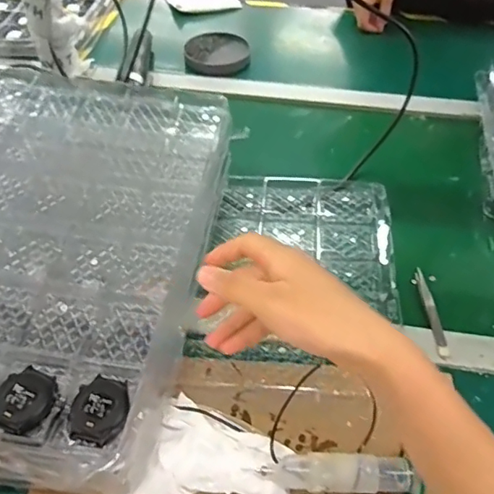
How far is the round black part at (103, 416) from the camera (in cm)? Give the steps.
Edges: (108, 377), (89, 444)
Real size across the line of sight ≈ 5.4 cm
Size in pixels = √((108 - 89)² + (444 - 377)²) = 70 px
Focal length ≈ 510 px
Depth = focal length × real size / size in pixels = 510 × 5.4 / 70 = 39.3 cm
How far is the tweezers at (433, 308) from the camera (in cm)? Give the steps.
Edges: (417, 268), (445, 359)
Real size across the line of sight ≈ 10.1 cm
Size in pixels = √((445 - 417)² + (359 - 268)²) = 95 px
Depth = focal length × real size / size in pixels = 510 × 10.1 / 95 = 54.2 cm
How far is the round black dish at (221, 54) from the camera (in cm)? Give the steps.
Edges: (183, 54), (250, 54)
Real size across the line of sight ≈ 11.6 cm
Size in pixels = 250 - 183 = 67 px
Depth = focal length × real size / size in pixels = 510 × 11.6 / 67 = 88.3 cm
